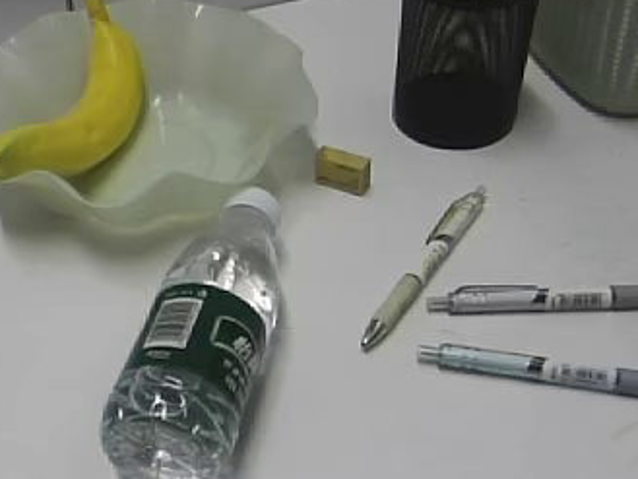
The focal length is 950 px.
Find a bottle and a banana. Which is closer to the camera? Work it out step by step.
Bottle: pixel (189, 377), depth ≈ 40.7 cm
Banana: pixel (72, 144), depth ≈ 55.2 cm
Depths: 40.7 < 55.2
Closer to the camera: bottle
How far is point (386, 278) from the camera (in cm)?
52.1
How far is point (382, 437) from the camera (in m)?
0.446
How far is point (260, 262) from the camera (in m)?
0.476
